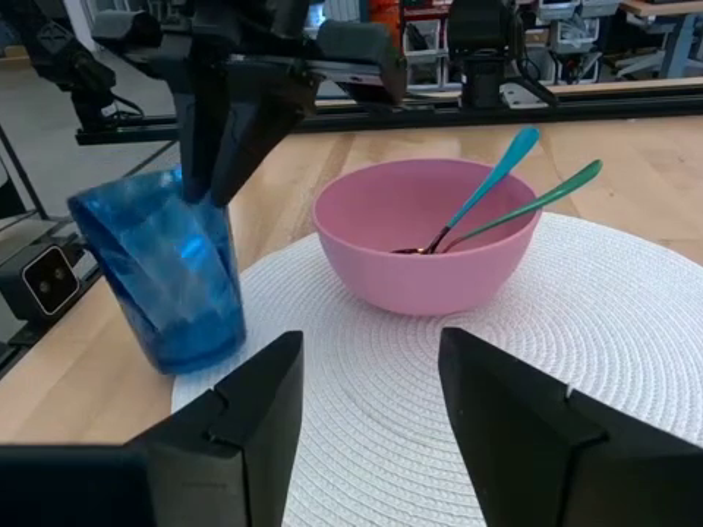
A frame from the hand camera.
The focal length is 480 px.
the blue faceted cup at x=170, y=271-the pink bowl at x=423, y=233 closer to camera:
the blue faceted cup
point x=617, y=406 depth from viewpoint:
25.7 centimeters
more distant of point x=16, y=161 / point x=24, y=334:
point x=16, y=161
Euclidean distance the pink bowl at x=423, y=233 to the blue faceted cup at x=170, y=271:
20.5 centimeters
